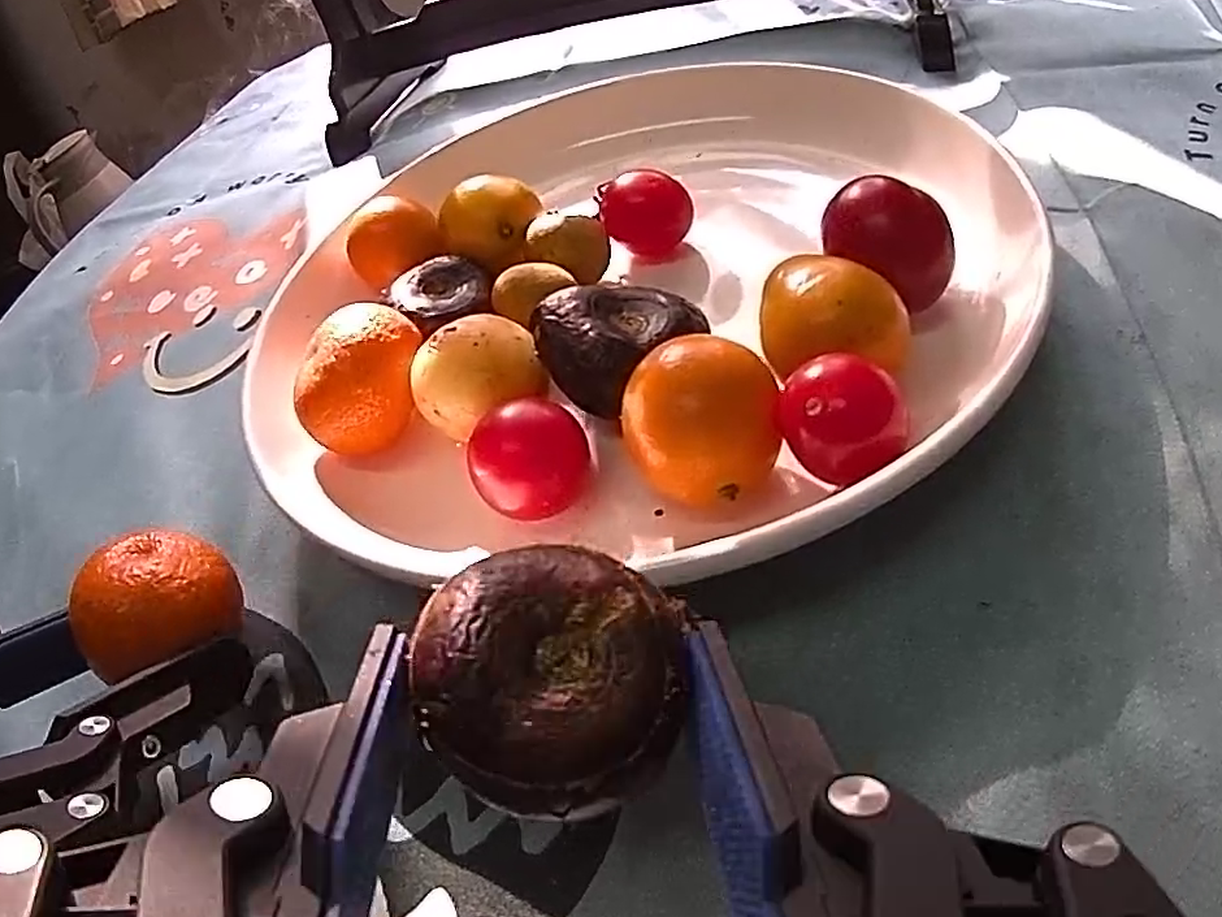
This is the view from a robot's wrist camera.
(1) Raising the minimum range of a depth filter until one of the bright red tomato at (840, 409) or the small glossy red fruit at (645, 208) is dropped, which goes first?
[A] the small glossy red fruit [B] the bright red tomato
Solution: [B] the bright red tomato
(2) As a shutter curtain closes across the frame starting from the left, which is hidden last, the small glossy red fruit at (645, 208) or the bright red tomato at (840, 409)?
[A] the small glossy red fruit [B] the bright red tomato
Solution: [B] the bright red tomato
(3) From the camera's view, which side of the small glossy red fruit at (645, 208) should I push, left or right, to slide it toward the bright red tomato at (840, 409)?
[A] left [B] right
Solution: [A] left
(4) If detections are sorted by top-left-origin y in descending order, which comes first, the small glossy red fruit at (645, 208) or the bright red tomato at (840, 409)?
[A] the small glossy red fruit [B] the bright red tomato
Solution: [B] the bright red tomato
(5) Which of the bright red tomato at (840, 409) or the small glossy red fruit at (645, 208) survives longer if the picture is cropped downward from its top?
[A] the small glossy red fruit [B] the bright red tomato
Solution: [B] the bright red tomato
